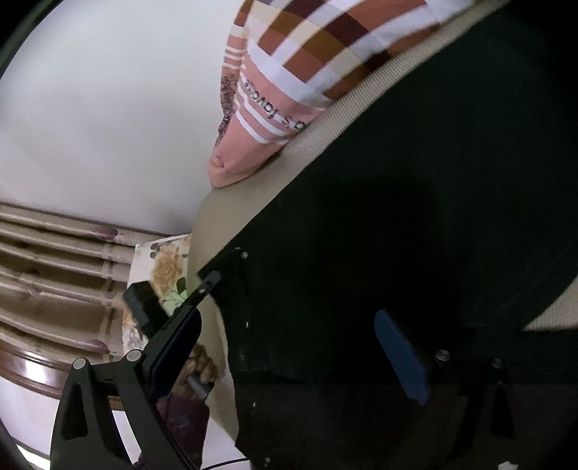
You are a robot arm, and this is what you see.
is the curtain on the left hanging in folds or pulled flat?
It's hanging in gathered folds.
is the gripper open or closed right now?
The gripper is open, with a wide gap between its two dark fingers.
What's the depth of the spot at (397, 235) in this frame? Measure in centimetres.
Approx. 15.5cm.
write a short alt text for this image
Wrist-camera view of a robot gripper over a large dark cloth, with a patterned pink and brown fabric at the top and a pale curtain on the left.
